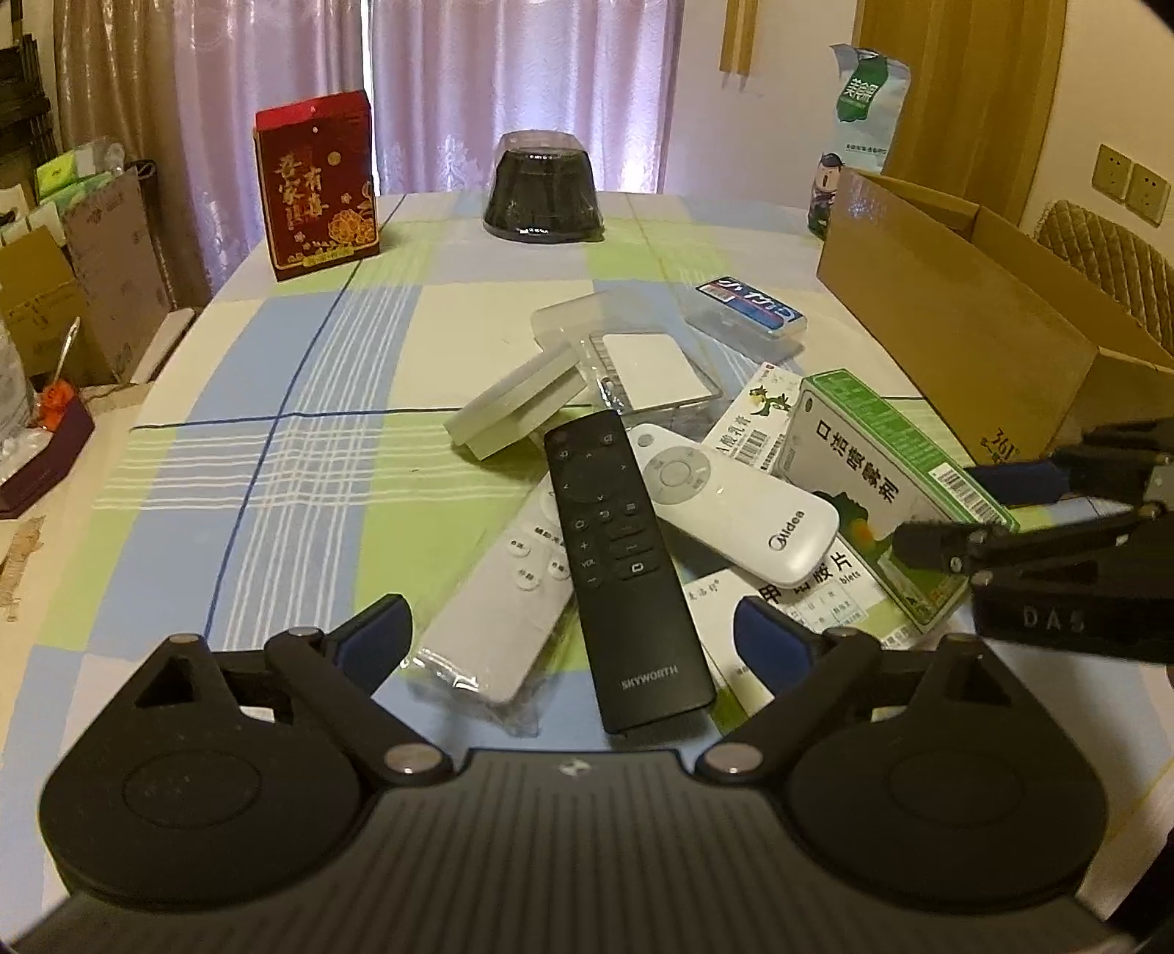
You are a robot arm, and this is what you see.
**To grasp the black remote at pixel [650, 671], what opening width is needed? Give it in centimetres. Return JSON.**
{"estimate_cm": 3.8}

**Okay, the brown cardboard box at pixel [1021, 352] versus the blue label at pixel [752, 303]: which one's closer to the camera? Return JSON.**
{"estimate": "brown cardboard box"}

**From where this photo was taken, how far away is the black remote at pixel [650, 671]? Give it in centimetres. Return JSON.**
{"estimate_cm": 17.5}

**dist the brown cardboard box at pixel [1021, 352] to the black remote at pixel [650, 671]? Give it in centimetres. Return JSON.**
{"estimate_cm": 31.0}

